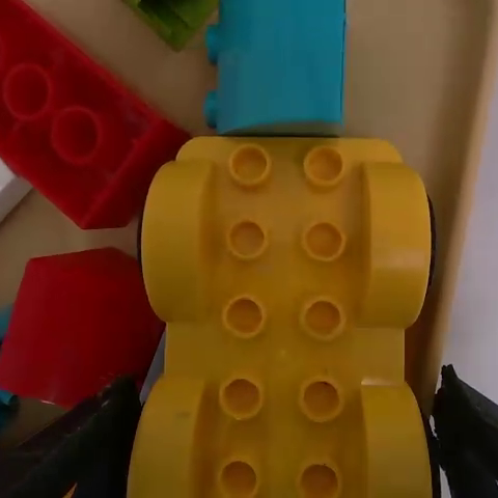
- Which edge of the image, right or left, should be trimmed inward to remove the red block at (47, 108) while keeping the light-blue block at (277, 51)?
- left
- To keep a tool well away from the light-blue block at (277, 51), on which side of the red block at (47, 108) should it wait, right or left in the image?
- left
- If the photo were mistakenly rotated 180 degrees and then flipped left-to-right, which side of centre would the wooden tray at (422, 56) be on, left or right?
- right
